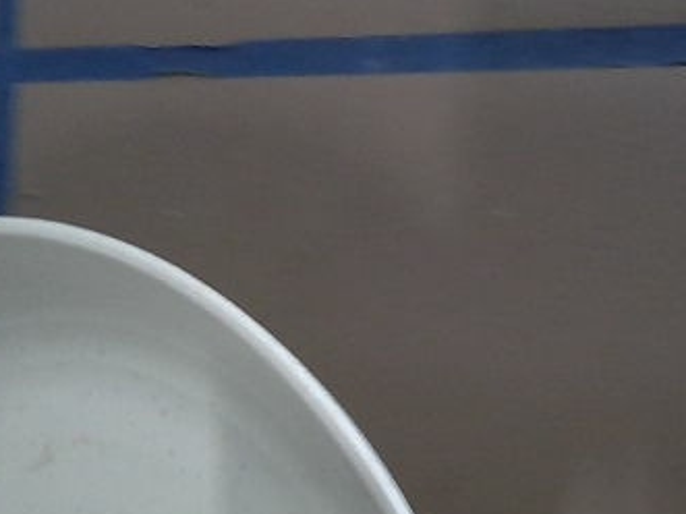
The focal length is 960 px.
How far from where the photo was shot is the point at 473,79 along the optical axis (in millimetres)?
243

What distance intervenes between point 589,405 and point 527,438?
0.017 metres

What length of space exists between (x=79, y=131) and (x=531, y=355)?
5.60 inches

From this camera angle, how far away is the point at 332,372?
0.250 metres

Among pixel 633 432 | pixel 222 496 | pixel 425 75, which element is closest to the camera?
pixel 222 496

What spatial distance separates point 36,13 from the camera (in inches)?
11.28

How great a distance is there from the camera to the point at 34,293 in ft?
0.645

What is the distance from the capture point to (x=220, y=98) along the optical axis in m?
0.266

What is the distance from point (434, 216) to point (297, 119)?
46 millimetres

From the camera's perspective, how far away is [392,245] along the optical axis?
247mm

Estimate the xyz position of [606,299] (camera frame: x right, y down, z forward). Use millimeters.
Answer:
(64, 10, 229)

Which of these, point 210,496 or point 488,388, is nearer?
point 210,496

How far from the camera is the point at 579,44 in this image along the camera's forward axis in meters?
0.235

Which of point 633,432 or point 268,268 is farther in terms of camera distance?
point 268,268

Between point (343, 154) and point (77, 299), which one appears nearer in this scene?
point (77, 299)

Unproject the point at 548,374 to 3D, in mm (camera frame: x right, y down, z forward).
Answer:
(50, 29, 232)

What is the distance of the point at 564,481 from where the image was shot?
22.8cm

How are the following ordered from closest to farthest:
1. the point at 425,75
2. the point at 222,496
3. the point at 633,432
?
1. the point at 222,496
2. the point at 633,432
3. the point at 425,75

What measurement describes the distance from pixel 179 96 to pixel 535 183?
102mm

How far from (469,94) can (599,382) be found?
0.079 metres

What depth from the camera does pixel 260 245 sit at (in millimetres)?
259

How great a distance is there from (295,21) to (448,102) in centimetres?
4.8

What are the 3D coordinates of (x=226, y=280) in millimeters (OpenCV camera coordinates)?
(-31, 7, 261)
